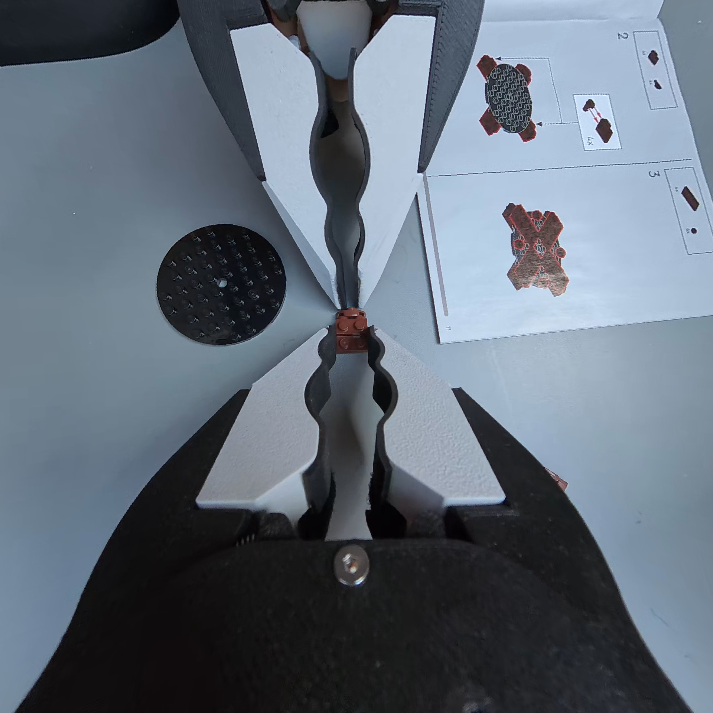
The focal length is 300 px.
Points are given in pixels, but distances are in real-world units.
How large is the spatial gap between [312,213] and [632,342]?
18.2 cm

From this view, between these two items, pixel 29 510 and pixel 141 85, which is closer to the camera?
pixel 29 510

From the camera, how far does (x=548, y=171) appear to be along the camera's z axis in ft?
0.573

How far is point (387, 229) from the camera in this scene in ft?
0.406

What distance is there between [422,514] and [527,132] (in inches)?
8.69

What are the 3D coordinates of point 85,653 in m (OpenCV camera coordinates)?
(-0.040, 0.044, 0.044)

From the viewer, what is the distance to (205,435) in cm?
7.9

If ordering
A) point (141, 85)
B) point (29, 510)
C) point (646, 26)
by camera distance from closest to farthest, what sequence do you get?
point (29, 510)
point (141, 85)
point (646, 26)

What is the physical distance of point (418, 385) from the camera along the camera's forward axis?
0.317 feet

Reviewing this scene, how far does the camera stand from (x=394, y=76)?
3.85 inches

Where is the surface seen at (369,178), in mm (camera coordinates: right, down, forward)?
(5, -68, 113)

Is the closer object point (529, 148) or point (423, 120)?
point (423, 120)

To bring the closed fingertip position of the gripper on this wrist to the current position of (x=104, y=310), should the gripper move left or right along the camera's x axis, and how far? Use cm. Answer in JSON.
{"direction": "left", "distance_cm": 12.5}

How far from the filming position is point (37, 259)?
15.1 cm

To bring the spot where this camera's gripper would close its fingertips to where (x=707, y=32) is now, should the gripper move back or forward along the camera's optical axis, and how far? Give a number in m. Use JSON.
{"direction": "forward", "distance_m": 0.042}

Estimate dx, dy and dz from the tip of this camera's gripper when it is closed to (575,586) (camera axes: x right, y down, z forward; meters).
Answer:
(0.039, 0.052, -0.102)

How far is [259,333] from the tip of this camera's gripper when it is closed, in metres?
0.048

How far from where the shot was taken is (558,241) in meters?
0.169

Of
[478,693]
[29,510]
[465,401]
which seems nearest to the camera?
[478,693]

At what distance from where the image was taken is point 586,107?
18.2 cm

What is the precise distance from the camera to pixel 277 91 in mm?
101

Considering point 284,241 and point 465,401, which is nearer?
point 465,401

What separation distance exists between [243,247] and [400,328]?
0.305ft

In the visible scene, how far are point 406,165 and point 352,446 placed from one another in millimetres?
123

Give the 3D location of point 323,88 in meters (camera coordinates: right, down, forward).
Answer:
(-0.011, -0.093, 0.104)

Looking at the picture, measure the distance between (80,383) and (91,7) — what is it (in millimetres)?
193

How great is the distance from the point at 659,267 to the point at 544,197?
0.251 feet
